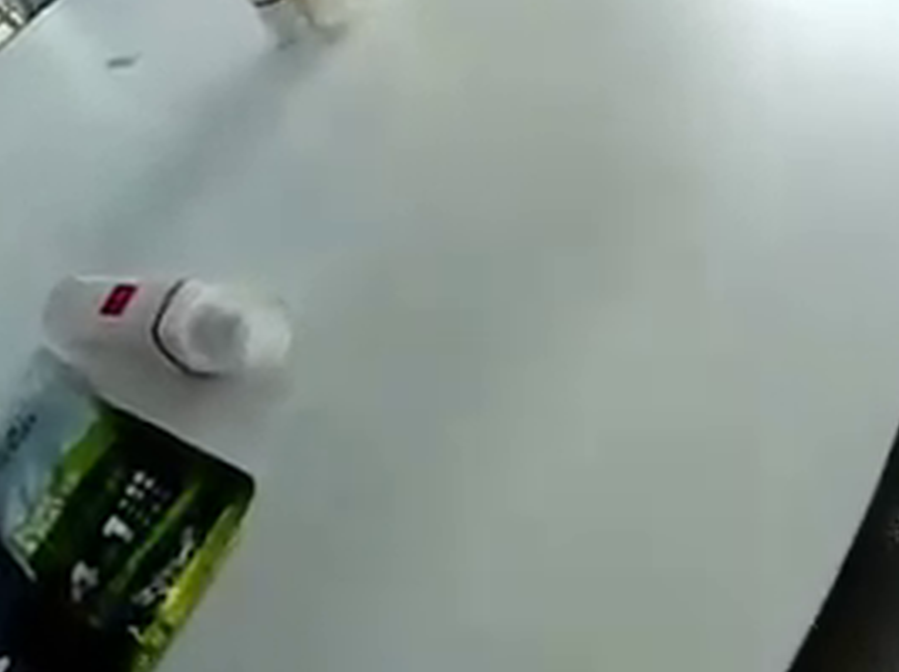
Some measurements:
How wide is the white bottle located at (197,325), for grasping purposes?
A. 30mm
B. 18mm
A
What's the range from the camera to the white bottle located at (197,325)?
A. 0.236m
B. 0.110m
A
